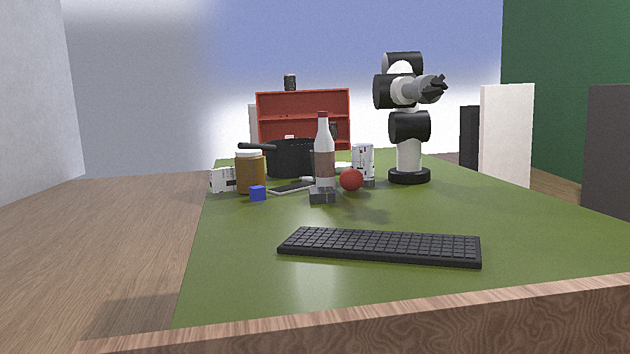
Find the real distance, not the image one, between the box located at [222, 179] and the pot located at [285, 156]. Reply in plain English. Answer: approx 25 cm
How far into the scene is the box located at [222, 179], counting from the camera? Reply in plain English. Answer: Around 137 cm.
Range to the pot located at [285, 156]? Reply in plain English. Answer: Roughly 152 cm from the viewpoint.
